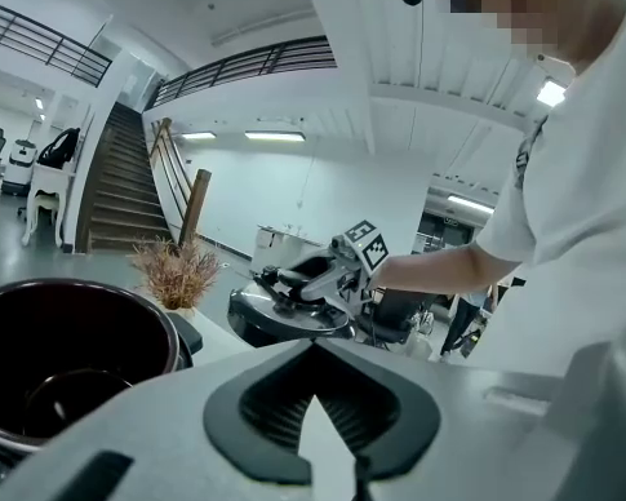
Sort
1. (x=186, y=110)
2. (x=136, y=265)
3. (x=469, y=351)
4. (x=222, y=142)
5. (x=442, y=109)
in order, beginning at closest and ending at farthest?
(x=136, y=265), (x=442, y=109), (x=469, y=351), (x=186, y=110), (x=222, y=142)

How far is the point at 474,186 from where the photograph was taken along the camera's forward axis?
117.21 inches

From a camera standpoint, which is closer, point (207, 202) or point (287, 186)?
point (287, 186)

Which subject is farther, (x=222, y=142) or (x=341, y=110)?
(x=222, y=142)

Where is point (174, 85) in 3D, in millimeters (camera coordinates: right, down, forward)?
(-3498, -4222, 3377)

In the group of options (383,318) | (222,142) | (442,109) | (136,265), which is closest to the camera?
(136,265)

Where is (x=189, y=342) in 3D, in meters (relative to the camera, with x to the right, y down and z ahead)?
(-0.146, 0.111, 0.195)

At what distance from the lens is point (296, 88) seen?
2132 mm

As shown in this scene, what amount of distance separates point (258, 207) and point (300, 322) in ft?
11.678

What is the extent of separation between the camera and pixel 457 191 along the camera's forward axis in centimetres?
318.3

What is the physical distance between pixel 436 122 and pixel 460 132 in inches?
13.21

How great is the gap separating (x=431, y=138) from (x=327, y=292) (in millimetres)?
2989

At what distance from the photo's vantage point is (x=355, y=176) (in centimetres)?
301.4

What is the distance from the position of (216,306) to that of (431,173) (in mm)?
3396

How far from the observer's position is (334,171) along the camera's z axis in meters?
3.130

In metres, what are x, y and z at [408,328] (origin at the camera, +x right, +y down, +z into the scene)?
(1.018, 0.833, 1.896)

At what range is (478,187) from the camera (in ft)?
9.727

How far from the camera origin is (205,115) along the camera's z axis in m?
3.165

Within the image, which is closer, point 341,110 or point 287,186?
point 341,110

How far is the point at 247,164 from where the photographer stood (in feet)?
12.158

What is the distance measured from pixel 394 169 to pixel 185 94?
4.481 metres

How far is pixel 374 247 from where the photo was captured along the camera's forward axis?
0.342m

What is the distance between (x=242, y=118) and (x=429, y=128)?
3172 millimetres
